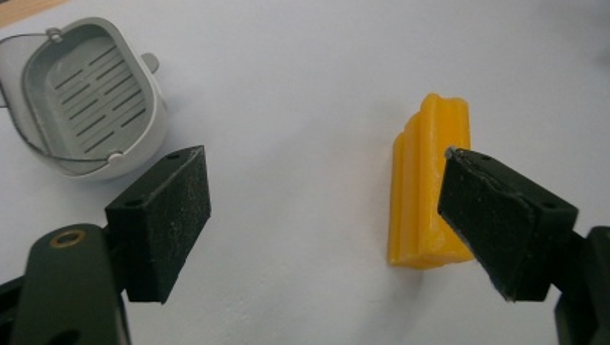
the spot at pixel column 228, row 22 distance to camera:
12.3 inches
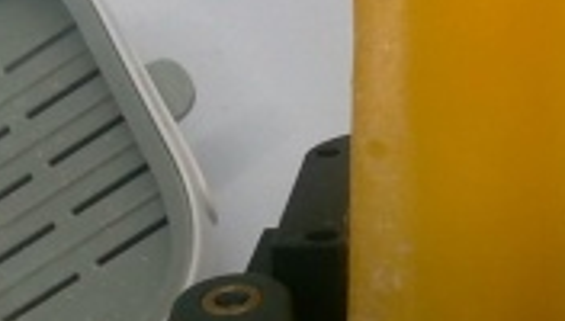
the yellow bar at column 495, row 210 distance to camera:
2.7 inches
